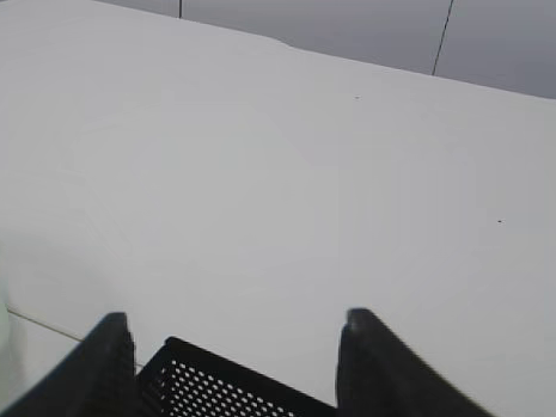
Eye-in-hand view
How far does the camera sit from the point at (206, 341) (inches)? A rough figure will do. 13
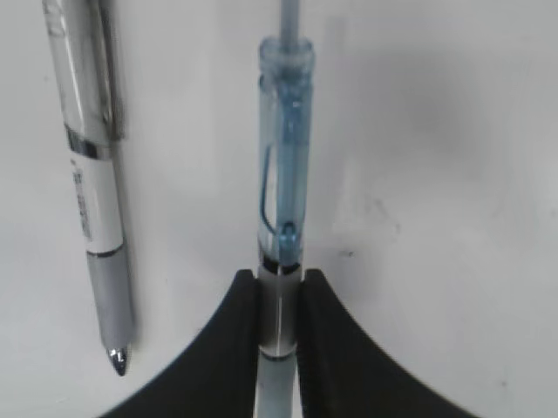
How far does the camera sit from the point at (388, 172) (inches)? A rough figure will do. 5
